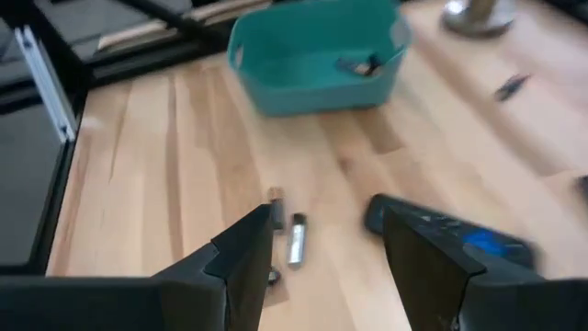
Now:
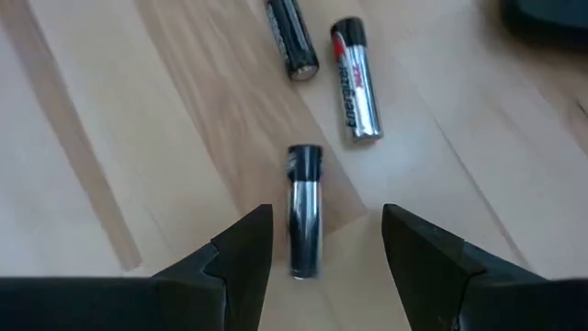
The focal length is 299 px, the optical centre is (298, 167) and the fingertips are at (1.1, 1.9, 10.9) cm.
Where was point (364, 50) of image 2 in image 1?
[302, 226]
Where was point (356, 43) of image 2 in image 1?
[300, 223]
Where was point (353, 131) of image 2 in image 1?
[289, 261]
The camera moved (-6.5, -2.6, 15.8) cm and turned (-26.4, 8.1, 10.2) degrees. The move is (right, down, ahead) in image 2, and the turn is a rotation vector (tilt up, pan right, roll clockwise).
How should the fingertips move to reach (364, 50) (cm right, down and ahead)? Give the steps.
Same point in image 1: (302, 226)
Lens distortion: small
With the camera's turn undone = (302, 226) rotated by (26.4, -8.1, -10.2) degrees = (257, 88)
Shift in x = 257 − 364 = -107 px
Pixels from centre = 257 − 298 = -41 px
Depth = (focal length × move right − pixels from centre × move ahead) ÷ shift = (299 × (-6.5) − (-41) × 15.8) ÷ (-107) = (-1943.5 − (-647.8)) ÷ (-107) = -1295.7 ÷ (-107) = 12.1 cm
Right of the camera = (x − centre x) × depth ÷ focal length = (364 − 298) × 12.1 ÷ 299 = 2.7 cm
Down from the camera = (y − centre y) × depth ÷ focal length = (50 − 167) × 12.1 ÷ 299 = -4.7 cm
From the fingertips = (right, down, depth) − fingertips = (2.7, -4.7, 12.1) − (1.1, 1.9, 10.9) = (1.6, -6.6, 1.2) cm
If I closed now, would that point be between the fingertips? no
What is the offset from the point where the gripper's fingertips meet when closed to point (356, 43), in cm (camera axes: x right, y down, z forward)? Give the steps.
Same point in image 1: (300, 223)
Lens distortion: small
With the camera's turn undone = (300, 223) rotated by (26.4, -8.1, -10.2) degrees = (254, 86)
Shift in x = 254 − 356 = -102 px
Pixels from centre = 254 − 298 = -44 px
Depth = (focal length × move right − pixels from centre × move ahead) ÷ shift = (299 × (-6.5) − (-44) × 15.8) ÷ (-102) = (-1943.5 − (-695.2)) ÷ (-102) = -1248.3 ÷ (-102) = 12.2 cm
Right of the camera = (x − centre x) × depth ÷ focal length = (356 − 298) × 12.2 ÷ 299 = 2.4 cm
Down from the camera = (y − centre y) × depth ÷ focal length = (43 − 167) × 12.2 ÷ 299 = -5.1 cm
From the fingertips = (right, down, depth) − fingertips = (2.4, -5.1, 12.2) − (1.1, 1.9, 10.9) = (1.3, -7.0, 1.3) cm
If I closed now, would that point be between the fingertips? no
